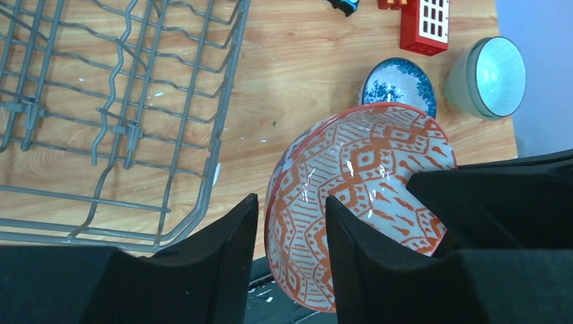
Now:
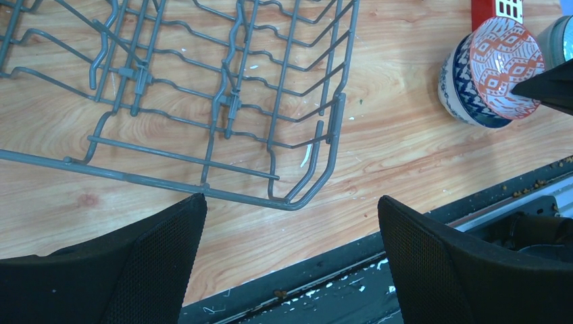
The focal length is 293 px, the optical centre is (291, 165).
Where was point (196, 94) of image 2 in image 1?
[95, 125]
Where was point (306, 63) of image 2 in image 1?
[214, 89]
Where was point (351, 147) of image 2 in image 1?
[262, 169]
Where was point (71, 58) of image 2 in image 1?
out of view
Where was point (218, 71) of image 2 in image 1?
[117, 101]
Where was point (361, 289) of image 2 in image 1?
[269, 299]
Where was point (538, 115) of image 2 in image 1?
[464, 129]
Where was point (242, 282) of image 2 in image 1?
hidden
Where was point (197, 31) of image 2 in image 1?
[94, 60]
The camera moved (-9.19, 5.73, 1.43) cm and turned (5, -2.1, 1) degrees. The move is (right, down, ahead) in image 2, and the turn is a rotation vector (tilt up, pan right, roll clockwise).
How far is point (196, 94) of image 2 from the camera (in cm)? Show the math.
Match in image 1: (95, 125)
Lens distortion: small
Without the rotation = (95, 125) rotated by (-5, 2.1, -1) degrees = (111, 155)
Shift in x = 111 - 196 = -85 px
Pixels from centre = 111 - 291 = -180 px
Depth = (focal length × move right - pixels from centre × move ahead) / shift = (293 × (-9.19) - (-180) × 1.43) / (-85) = (-2692.67 - (-257.4)) / (-85) = -2435.27 / (-85) = 28.7 cm
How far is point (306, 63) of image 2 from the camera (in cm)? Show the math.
Match in image 1: (214, 89)
Lens distortion: small
Without the rotation = (214, 89) rotated by (-5, 2.1, -1) degrees = (226, 118)
Shift in x = 226 - 306 = -80 px
Pixels from centre = 226 - 291 = -65 px
Depth = (focal length × move right - pixels from centre × move ahead) / shift = (293 × (-9.19) - (-65) × 1.43) / (-80) = (-2692.67 - (-92.95)) / (-80) = -2599.72 / (-80) = 32.5 cm
